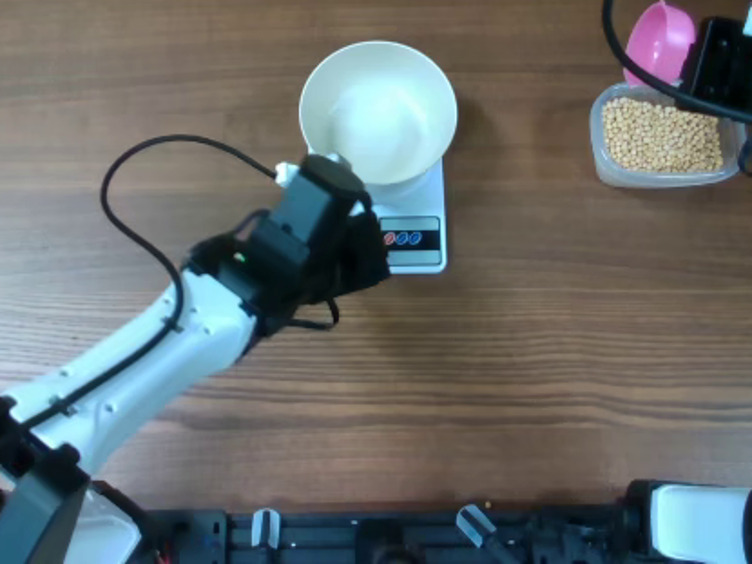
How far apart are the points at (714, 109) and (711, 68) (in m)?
0.029
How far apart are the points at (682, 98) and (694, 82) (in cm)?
1.6
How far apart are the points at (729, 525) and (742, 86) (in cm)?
29.5
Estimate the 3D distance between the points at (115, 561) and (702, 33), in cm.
58.9
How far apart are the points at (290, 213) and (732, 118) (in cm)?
32.4
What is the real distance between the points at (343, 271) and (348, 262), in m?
0.011
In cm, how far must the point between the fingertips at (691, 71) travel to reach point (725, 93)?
10.3
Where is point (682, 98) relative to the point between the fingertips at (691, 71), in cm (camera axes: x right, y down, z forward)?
-4.4, 3.7, -8.7
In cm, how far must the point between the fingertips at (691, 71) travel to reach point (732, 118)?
10.5
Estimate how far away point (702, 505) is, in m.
0.599
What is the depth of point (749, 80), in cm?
55.2
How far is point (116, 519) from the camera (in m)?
0.649
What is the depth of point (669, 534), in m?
0.647
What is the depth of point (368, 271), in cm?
73.9
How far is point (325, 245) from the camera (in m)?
0.657
